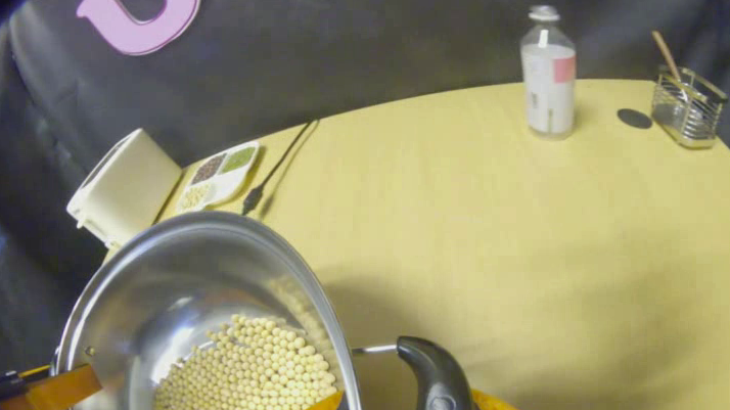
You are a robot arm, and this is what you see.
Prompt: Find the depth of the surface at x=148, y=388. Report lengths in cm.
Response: roughly 19 centimeters

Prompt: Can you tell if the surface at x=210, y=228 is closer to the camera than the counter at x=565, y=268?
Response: yes

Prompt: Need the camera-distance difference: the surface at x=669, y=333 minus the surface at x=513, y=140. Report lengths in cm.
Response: roughly -23 centimeters

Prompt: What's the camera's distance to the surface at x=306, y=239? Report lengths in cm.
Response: roughly 38 centimeters

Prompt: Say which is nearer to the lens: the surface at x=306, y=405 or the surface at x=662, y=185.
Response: the surface at x=306, y=405

